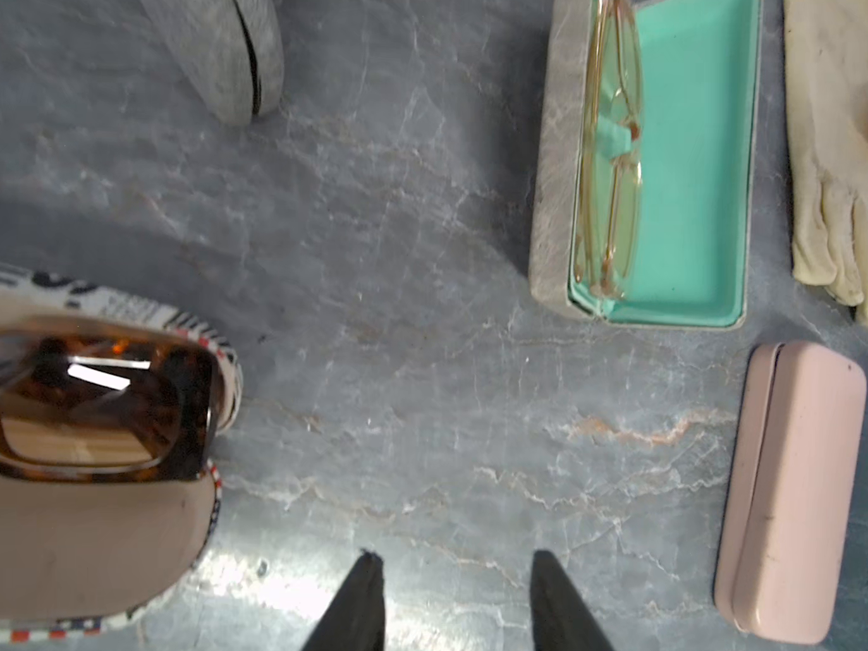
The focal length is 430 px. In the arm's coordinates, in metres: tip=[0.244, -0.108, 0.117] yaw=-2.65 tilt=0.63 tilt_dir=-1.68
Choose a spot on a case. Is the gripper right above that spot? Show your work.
Case: pixel (688, 158)
Where the gripper would land: (358, 463)
Offset right in the picture ≈ 0.143 m
Offset up in the picture ≈ 0.131 m
Picture right, in the arm's axes = (cos(yaw), sin(yaw)) = (cos(-2.65), sin(-2.65)) = (-0.882, -0.472)
Picture up, in the arm's axes = (-sin(yaw), cos(yaw)) = (0.472, -0.882)
Move = offset right * picture right + offset up * picture up = 0.143 * (-0.882, -0.472) + 0.131 * (0.472, -0.882) = (-0.064, -0.183) m
Target = tip + move = (0.244, -0.108) + (-0.064, -0.183) = (0.180, -0.291) m
Distance to move = sqrt((-0.064)^2 + (-0.183)^2) = 0.194 m
Lined up (within 0.02 m)? 0.194 >= 0.02, so no
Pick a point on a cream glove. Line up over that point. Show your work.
Cream glove: pixel (849, 139)
Where the gripper would land: (358, 463)
Offset right in the picture ≈ 0.350 m
Offset up in the picture ≈ 0.190 m
Picture right, in the arm's axes = (cos(yaw), sin(yaw)) = (cos(-2.65), sin(-2.65)) = (-0.882, -0.472)
Picture up, in the arm's axes = (-sin(yaw), cos(yaw)) = (0.472, -0.882)
Move = offset right * picture right + offset up * picture up = 0.350 * (-0.882, -0.472) + 0.190 * (0.472, -0.882) = (-0.219, -0.333) m
Target = tip + move = (0.244, -0.108) + (-0.219, -0.333) = (0.025, -0.441) m
Distance to move = sqrt((-0.219)^2 + (-0.333)^2) = 0.399 m
Lined up before the move (within 0.02 m)? 0.399 >= 0.02, so no
